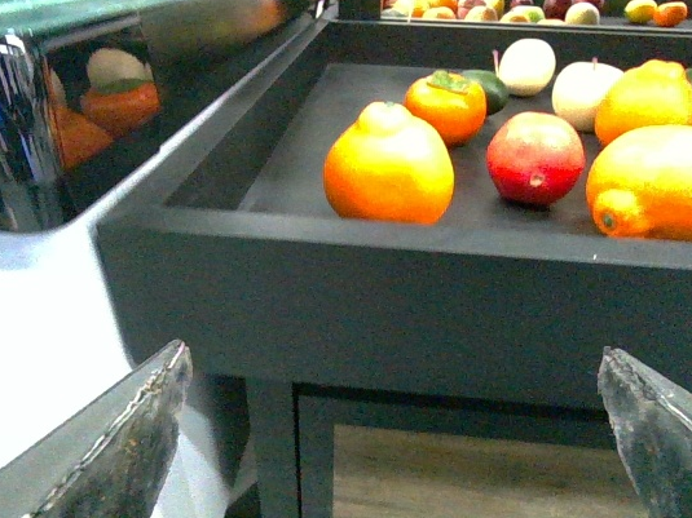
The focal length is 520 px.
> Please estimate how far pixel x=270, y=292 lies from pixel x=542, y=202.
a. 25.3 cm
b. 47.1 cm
a.
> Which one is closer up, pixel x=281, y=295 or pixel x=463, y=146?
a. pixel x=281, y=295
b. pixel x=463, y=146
a.
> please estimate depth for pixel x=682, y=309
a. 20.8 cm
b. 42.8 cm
a.
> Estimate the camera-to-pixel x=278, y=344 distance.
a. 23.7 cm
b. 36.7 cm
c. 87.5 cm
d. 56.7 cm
a.
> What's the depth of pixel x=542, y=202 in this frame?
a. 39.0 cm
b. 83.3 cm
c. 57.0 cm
a.
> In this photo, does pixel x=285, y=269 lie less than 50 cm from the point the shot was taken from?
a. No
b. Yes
b.
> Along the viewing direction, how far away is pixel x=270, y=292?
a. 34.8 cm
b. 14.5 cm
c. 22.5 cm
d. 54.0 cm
c.
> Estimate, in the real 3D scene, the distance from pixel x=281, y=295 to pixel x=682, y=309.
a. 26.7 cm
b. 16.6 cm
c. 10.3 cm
b.
